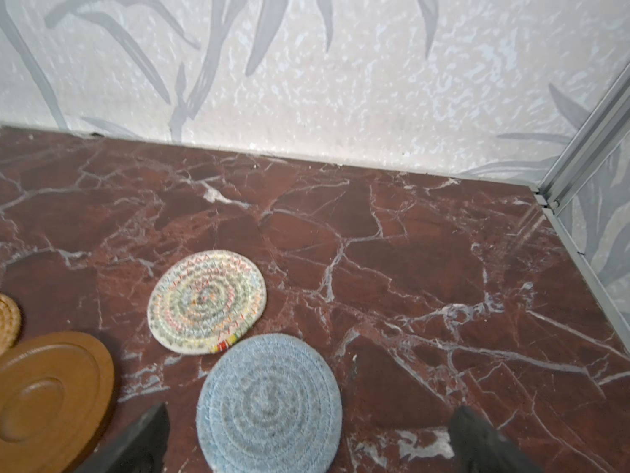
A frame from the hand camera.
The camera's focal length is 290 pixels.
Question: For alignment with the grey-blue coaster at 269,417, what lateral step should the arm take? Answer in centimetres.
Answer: Left: 2.7 centimetres

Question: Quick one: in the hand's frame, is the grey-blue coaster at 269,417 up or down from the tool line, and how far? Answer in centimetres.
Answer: Down: 10.3 centimetres

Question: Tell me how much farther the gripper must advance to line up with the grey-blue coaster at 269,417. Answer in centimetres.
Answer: 7.4 centimetres

